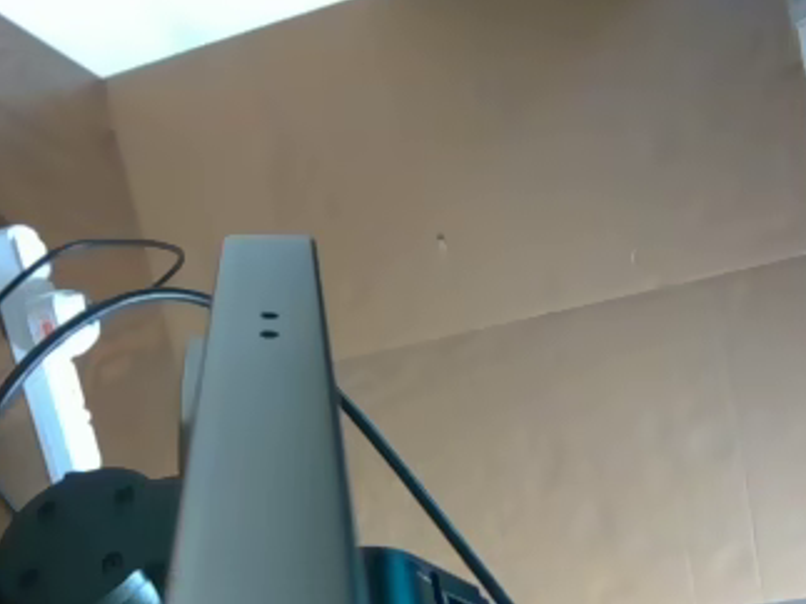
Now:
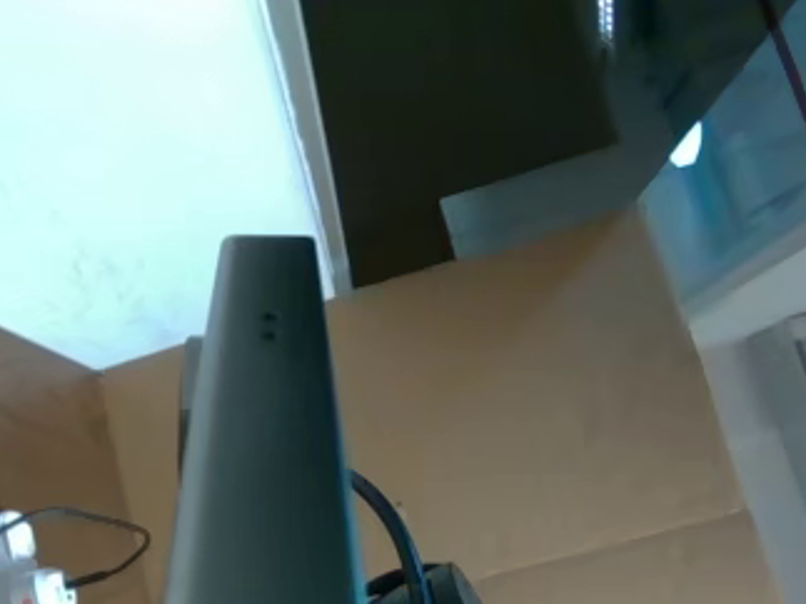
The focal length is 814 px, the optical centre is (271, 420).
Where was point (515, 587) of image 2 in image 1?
[559, 329]
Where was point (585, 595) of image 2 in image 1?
[633, 338]
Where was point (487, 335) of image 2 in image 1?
[559, 38]
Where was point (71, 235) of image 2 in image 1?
out of view
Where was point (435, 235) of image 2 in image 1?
out of view
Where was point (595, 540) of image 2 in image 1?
[651, 280]
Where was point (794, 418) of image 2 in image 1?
out of view
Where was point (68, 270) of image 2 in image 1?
out of view
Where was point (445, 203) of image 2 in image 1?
out of view
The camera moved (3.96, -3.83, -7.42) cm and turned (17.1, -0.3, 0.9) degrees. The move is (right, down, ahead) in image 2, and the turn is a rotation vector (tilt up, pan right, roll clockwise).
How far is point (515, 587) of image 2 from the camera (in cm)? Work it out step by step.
Same point in image 1: (559, 329)
Lens distortion: small
Without the rotation = (559, 329) rotated by (-17.1, 0.3, -0.9) degrees = (567, 570)
Disparity in x = 567 - 515 = 52 px
Pixels from centre = 567 - 271 = 296 px
Depth = (focal length * move right - pixels from centre * move ahead) / disparity = (814 * 3.96 - 296 * (-7.42)) / 52 = (3223.44 - (-2196.32)) / 52 = 5419.76 / 52 = 104.2 cm
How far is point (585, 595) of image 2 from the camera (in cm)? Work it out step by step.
Same point in image 1: (633, 338)
Lens distortion: small
Without the rotation = (633, 338) rotated by (-17.1, 0.3, -0.9) degrees = (644, 578)
Disparity in x = 644 - 585 = 59 px
Pixels from centre = 644 - 271 = 373 px
Depth = (focal length * move right - pixels from centre * move ahead) / disparity = (814 * 3.96 - 373 * (-7.42)) / 59 = (3223.44 - (-2767.66)) / 59 = 5991.1 / 59 = 101.5 cm
